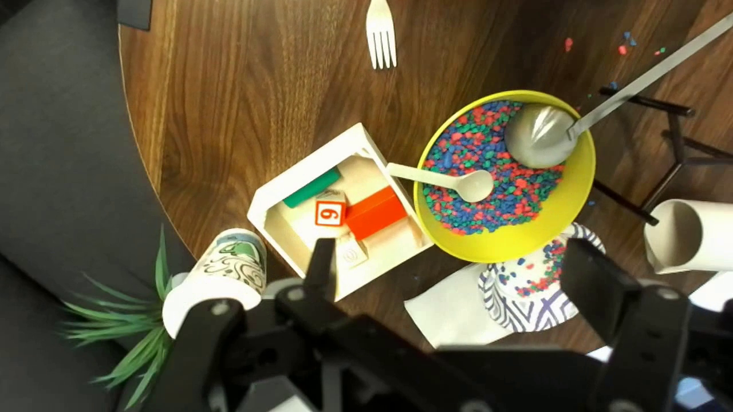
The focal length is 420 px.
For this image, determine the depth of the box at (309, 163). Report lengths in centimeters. About 40.9 centimeters.
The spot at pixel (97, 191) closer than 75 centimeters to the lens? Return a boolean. False
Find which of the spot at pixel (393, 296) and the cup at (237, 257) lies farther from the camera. The spot at pixel (393, 296).
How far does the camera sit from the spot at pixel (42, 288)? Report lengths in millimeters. About 1209 millimeters.
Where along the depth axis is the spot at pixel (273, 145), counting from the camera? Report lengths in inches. About 16.7 inches.
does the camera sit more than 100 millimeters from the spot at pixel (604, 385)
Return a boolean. False
